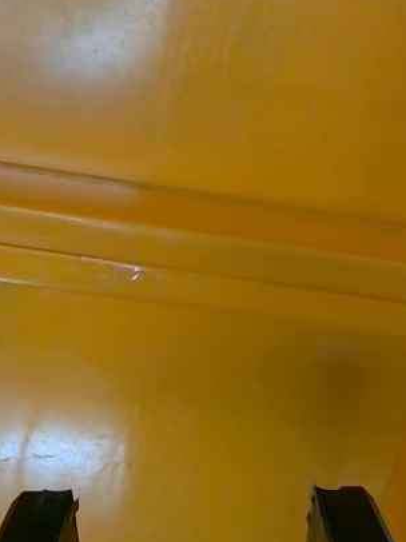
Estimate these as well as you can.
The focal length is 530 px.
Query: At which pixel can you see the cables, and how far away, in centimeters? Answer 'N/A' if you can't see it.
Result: N/A
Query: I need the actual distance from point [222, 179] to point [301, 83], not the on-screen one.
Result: 5.7 centimeters.
